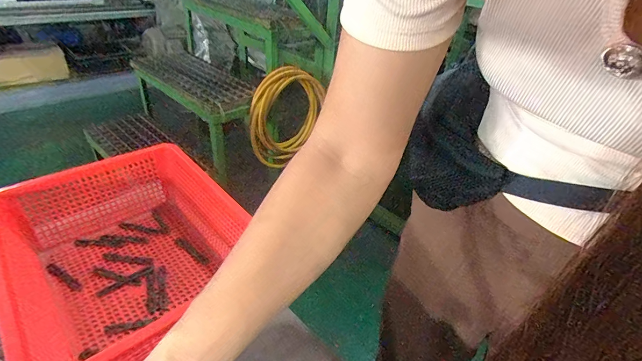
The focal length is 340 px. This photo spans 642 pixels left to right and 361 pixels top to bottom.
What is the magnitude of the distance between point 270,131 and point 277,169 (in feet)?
0.568

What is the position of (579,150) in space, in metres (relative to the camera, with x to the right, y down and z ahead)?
(0.205, -0.024, 0.271)

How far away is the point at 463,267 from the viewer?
44.2cm

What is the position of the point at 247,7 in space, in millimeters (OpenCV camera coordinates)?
(-364, -860, 1692)

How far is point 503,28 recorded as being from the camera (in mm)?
210

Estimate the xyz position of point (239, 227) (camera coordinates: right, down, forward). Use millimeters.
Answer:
(-123, 71, 516)

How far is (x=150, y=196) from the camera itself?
0.543 meters

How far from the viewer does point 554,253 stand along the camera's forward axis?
313 millimetres

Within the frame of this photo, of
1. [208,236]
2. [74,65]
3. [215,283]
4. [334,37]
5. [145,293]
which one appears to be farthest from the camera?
[74,65]

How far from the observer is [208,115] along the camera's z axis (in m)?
1.126

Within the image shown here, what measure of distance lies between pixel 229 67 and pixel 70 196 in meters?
1.733

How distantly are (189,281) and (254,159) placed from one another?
3.010 ft

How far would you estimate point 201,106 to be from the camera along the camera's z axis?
1.137 metres

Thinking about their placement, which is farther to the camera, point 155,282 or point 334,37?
point 334,37

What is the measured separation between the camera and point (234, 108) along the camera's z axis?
1188 millimetres

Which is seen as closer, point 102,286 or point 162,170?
point 102,286

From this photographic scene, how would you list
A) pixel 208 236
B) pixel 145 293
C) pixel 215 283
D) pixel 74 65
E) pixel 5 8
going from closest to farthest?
pixel 215 283 → pixel 145 293 → pixel 208 236 → pixel 5 8 → pixel 74 65

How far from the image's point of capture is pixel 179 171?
0.554 meters

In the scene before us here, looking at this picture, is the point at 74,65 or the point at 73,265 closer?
the point at 73,265

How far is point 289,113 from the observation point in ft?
4.608

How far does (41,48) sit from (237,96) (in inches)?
66.57

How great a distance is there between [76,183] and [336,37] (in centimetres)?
109.1

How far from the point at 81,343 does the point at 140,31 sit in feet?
8.434
